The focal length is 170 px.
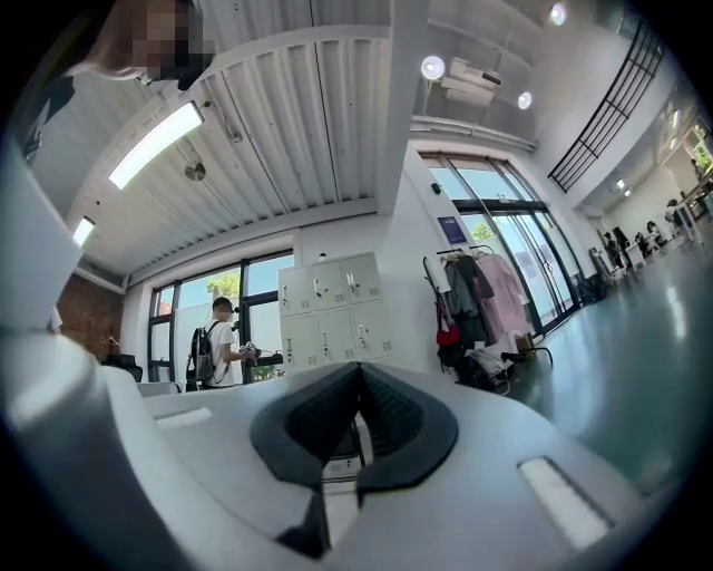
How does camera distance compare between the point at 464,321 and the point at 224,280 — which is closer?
the point at 464,321

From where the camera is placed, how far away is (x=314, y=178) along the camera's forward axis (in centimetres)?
175.1

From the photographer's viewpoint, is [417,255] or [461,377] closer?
[461,377]

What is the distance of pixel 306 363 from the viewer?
1.17m

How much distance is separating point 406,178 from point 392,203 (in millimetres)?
902

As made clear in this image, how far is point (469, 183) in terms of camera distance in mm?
2995

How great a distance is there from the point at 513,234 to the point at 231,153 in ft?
14.73

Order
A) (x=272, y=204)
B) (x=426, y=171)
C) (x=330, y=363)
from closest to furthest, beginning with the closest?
(x=330, y=363), (x=272, y=204), (x=426, y=171)

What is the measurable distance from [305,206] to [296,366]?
6.312 feet

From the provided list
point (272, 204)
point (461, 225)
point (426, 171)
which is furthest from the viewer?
point (426, 171)

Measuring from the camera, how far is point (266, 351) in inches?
74.41

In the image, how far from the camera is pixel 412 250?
2.03 meters

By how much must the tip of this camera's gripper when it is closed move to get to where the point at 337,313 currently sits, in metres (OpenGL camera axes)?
(-0.182, -0.201, -1.198)

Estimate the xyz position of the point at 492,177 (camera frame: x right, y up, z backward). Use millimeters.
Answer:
(3332, 2624, -3214)

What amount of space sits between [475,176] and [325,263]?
414.2 cm

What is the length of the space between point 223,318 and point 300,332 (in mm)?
847

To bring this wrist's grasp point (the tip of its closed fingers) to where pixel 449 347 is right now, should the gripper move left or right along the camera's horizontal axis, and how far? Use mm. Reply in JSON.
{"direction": "right", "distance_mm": 812}

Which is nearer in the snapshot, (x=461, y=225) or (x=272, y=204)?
(x=272, y=204)

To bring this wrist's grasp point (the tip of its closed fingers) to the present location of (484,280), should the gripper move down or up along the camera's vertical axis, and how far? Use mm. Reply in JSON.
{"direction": "up", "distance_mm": 64}

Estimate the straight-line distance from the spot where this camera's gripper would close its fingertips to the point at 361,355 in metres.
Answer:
1.19

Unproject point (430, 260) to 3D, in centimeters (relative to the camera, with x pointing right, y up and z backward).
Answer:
(73.6, 22.5, -170.5)

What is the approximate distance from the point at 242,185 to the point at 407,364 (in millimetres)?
2635

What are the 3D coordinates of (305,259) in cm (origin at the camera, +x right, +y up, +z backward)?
(-68.2, 27.6, -201.4)

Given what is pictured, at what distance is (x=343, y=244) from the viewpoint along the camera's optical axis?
207.0cm

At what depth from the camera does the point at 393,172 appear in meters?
1.60

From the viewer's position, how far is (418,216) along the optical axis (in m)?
2.22

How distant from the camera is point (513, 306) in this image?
4.640ft
